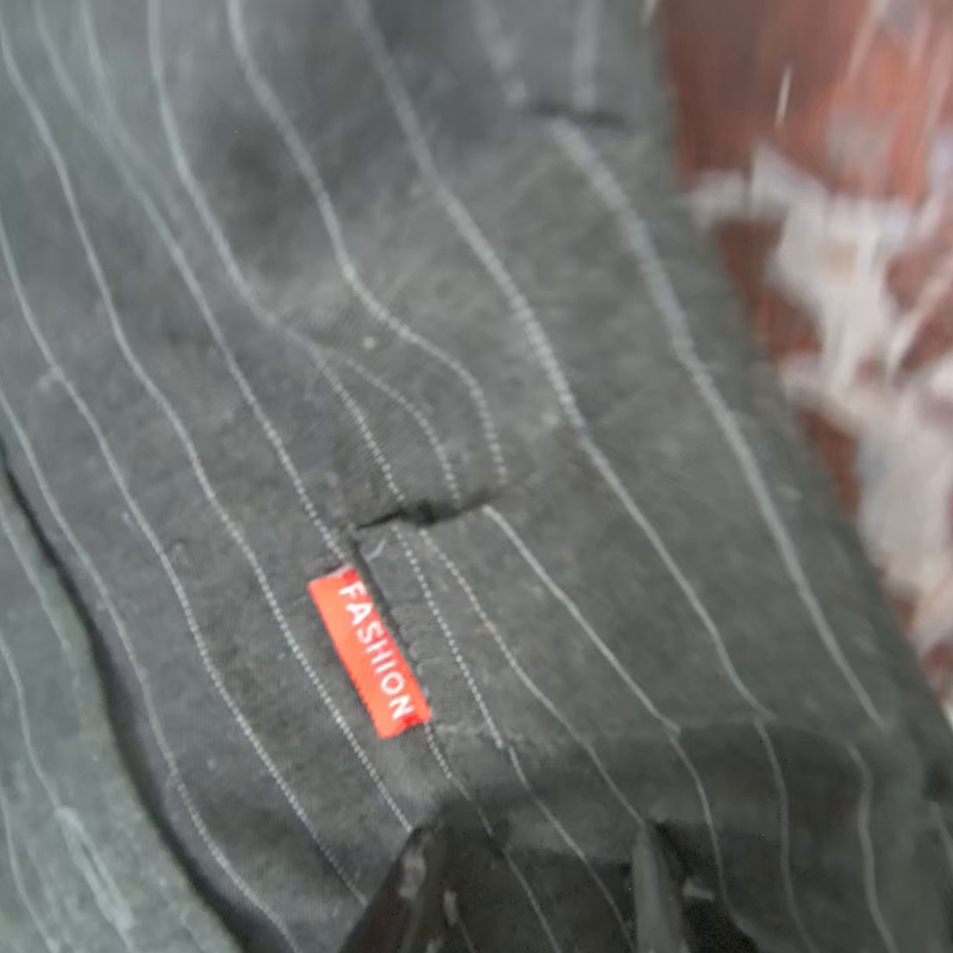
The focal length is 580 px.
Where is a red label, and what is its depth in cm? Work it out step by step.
Location: (369, 655)
Opposite edges: (331, 574), (408, 729)
Apparent size = sqrt((408 - 331)^2 + (729 - 574)^2) = 173 px
Actual size ≈ 2.8 cm
Depth = focal length * actual size / apparent size = 580 * 2.8 / 173 = 9.4 cm
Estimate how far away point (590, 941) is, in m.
0.10
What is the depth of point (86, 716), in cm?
11.7
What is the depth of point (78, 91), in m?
0.09
